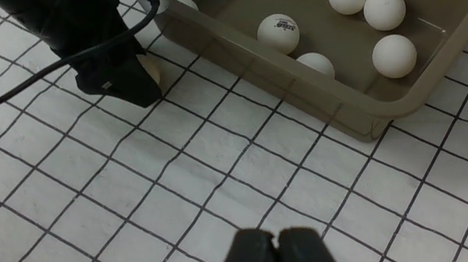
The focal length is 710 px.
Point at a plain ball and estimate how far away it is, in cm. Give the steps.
Pixel: (395, 53)
Edges: (373, 56), (416, 56)
Apparent size = 416 - 373 = 43 px
Real size ≈ 3.9 cm
Depth = focal length × real size / apparent size = 710 × 3.9 / 43 = 64.4 cm
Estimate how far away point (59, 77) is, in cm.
67.9
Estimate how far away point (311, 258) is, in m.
0.102
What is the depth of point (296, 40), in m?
0.680
